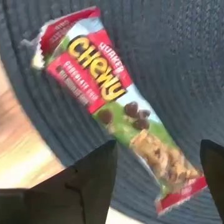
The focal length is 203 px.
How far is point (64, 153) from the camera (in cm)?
12.7
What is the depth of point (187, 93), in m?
0.125
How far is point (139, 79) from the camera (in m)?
0.117
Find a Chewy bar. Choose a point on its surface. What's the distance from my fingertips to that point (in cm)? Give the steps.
Where the fingertips would meet: pixel (160, 148), depth ≈ 10.9 cm
Chewy bar: pixel (121, 106), depth ≈ 10.1 cm
Ahead = object depth - fingertip depth = 10.1 - 10.9 = -0.8 cm
Right of the fingertips ≈ -2.0 cm
Down from the fingertips ≈ -2.2 cm
Straight-line distance = √(ahead² + right² + down²) = √((-0.8)² + (-2.0)² + (-2.2)²) = 3.1 cm
